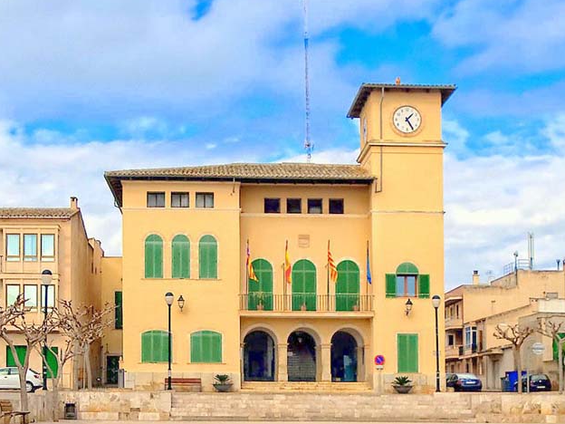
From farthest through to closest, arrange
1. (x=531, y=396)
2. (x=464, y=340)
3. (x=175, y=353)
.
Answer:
(x=464, y=340), (x=175, y=353), (x=531, y=396)

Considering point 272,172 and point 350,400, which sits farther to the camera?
point 272,172

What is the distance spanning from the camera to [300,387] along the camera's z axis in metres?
45.9

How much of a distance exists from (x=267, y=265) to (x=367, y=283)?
469cm

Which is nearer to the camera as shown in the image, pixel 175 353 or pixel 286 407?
pixel 286 407

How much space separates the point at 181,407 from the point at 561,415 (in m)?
12.1

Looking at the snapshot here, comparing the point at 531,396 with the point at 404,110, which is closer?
the point at 531,396

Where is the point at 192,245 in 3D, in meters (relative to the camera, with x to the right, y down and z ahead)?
(-4.08, 1.54, 46.93)

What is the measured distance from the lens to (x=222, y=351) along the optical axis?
46.5 meters

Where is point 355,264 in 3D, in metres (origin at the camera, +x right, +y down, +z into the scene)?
(3.40, 2.45, 48.89)

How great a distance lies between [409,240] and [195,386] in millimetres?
11737

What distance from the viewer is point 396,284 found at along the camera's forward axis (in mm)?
47254

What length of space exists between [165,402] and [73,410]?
11.0 ft

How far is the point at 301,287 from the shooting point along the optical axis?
48.5m

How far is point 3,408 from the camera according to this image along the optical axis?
2485cm

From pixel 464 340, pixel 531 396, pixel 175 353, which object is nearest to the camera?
pixel 531 396

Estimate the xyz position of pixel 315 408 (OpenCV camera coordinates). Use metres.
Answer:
(1.11, 6.60, 34.83)

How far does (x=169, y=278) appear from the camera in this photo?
153ft

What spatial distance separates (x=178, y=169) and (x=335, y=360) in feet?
39.7

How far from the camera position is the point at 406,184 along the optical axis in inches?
1892

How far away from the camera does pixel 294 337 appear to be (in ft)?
166

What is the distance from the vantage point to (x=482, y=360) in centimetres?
7263

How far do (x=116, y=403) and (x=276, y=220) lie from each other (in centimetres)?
1776
